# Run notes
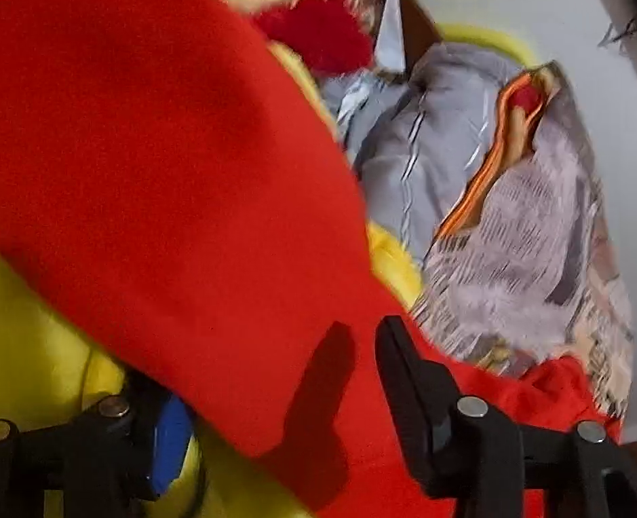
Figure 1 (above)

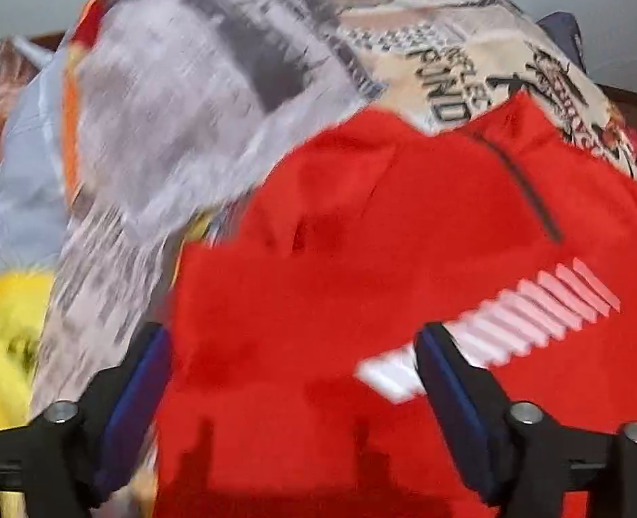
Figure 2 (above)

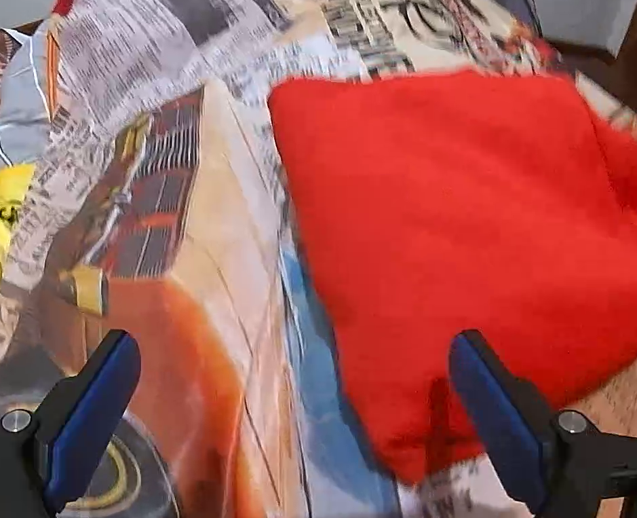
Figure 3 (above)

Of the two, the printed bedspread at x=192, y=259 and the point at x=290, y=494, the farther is the printed bedspread at x=192, y=259.
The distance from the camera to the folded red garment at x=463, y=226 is 7.4 inches.
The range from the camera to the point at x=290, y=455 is 7.9 inches.
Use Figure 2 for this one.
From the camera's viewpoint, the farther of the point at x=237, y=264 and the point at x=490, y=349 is the point at x=237, y=264.
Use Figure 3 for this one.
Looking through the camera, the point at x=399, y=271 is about 7.1 inches away.
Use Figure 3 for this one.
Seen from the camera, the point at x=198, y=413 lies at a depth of 8.8 inches.
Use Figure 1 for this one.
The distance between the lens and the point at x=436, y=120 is 13.2 inches.
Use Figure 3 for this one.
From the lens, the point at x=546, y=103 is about 8.8 inches away.
